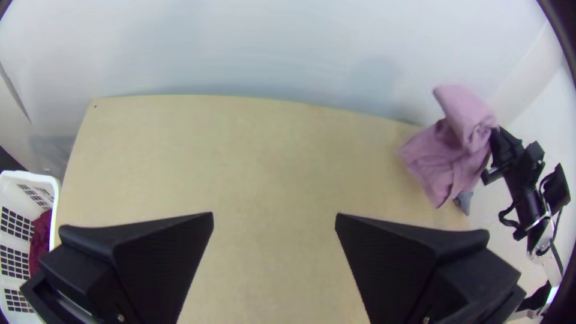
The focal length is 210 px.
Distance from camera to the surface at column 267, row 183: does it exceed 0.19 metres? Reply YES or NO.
YES
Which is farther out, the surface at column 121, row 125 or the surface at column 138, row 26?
The surface at column 121, row 125
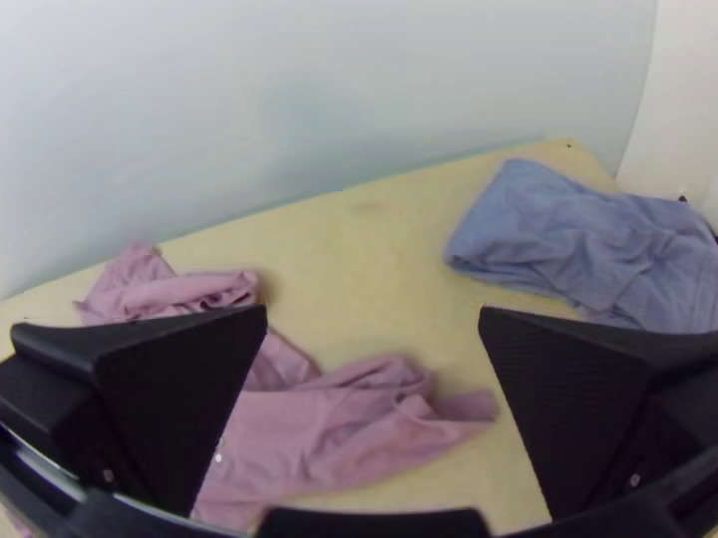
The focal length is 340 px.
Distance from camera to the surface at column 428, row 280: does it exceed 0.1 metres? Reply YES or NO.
YES
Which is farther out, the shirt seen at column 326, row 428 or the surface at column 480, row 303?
The surface at column 480, row 303
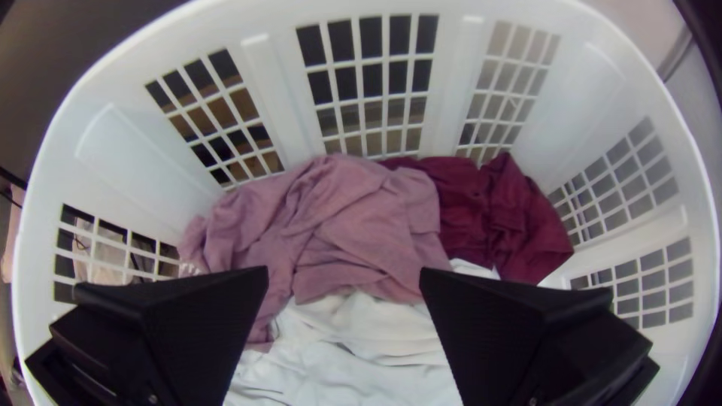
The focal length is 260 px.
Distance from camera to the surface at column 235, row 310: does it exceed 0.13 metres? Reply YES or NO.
NO
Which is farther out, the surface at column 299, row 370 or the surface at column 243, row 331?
The surface at column 299, row 370
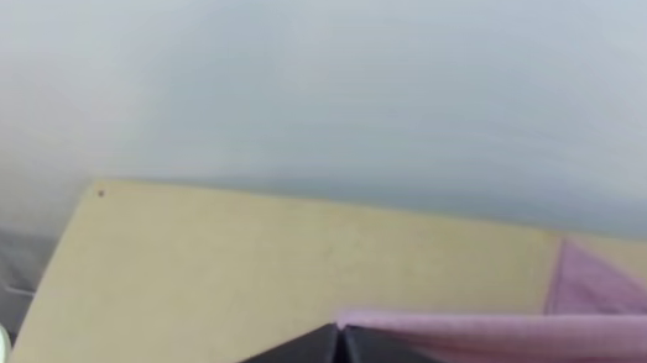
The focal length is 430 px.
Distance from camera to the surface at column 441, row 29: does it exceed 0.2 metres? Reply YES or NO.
YES
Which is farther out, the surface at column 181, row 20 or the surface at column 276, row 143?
The surface at column 276, row 143
